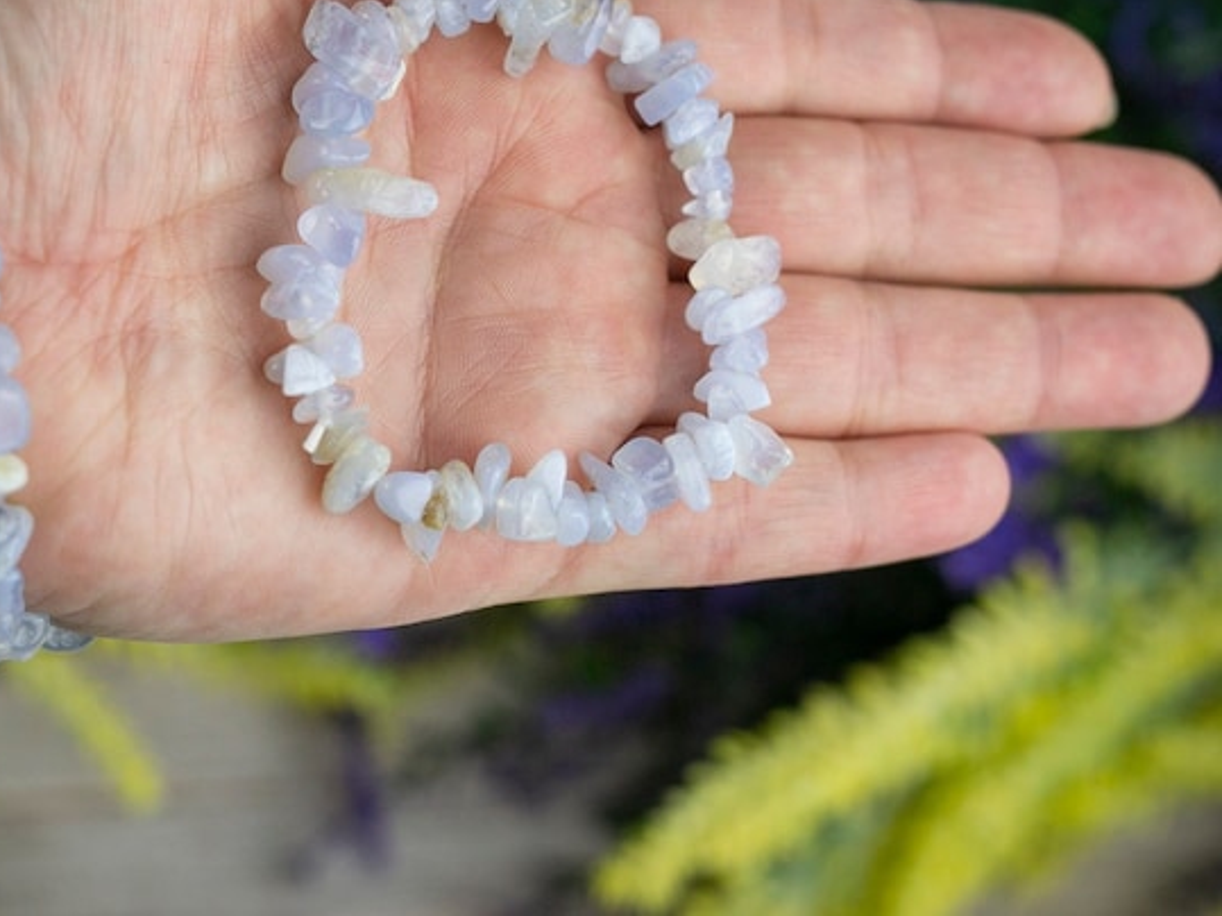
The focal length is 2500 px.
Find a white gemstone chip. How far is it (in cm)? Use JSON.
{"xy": [737, 264], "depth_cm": 32.6}
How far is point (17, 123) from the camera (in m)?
0.291
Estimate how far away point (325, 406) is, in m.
0.303
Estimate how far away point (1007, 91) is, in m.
0.360
